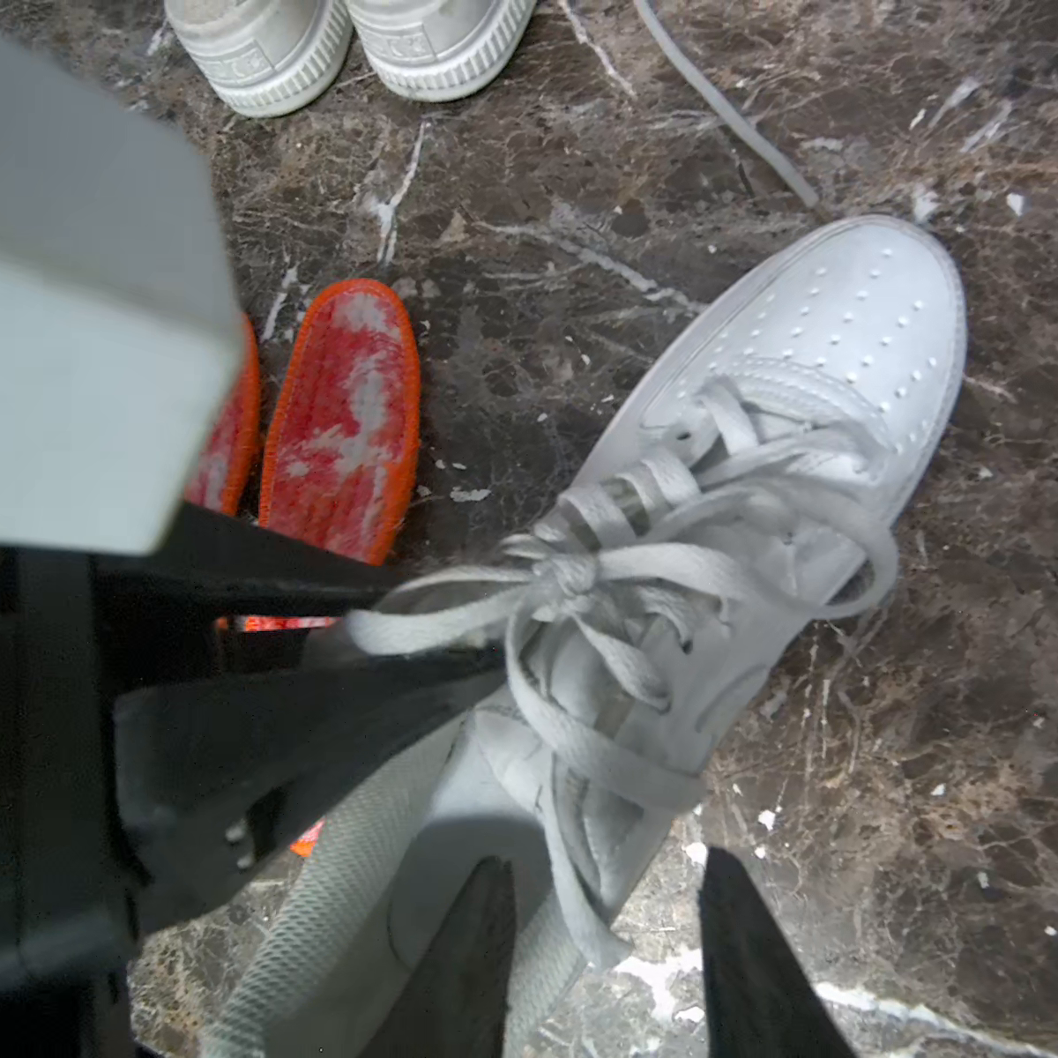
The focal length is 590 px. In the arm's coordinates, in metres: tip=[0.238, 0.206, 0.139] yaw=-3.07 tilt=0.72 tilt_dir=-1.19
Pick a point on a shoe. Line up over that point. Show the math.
Shoe: pixel (269, 49)
Spot straight below the gripper: (638, 839)
Error right in the image ≈ -0.188 m
Error up in the image ≈ 0.306 m
Image right, in the arm's axes = (cos(yaw), sin(yaw)) = (cos(-3.07), sin(-3.07)) = (-0.997, -0.072)
Image up, in the arm's axes = (-sin(yaw), cos(yaw)) = (0.072, -0.997)
Move = error right · image right + error up · image up = -0.188 · (-0.997, -0.072) + 0.306 · (0.072, -0.997) = (0.209, -0.292) m
Goal = tip + move = (0.238, 0.206) + (0.209, -0.292) = (0.447, -0.086) m
Distance to move = √(0.209² + (-0.292)²) = 0.359 m
Lined up before moving (within 0.02 m)? 0.359 ≥ 0.02, so no
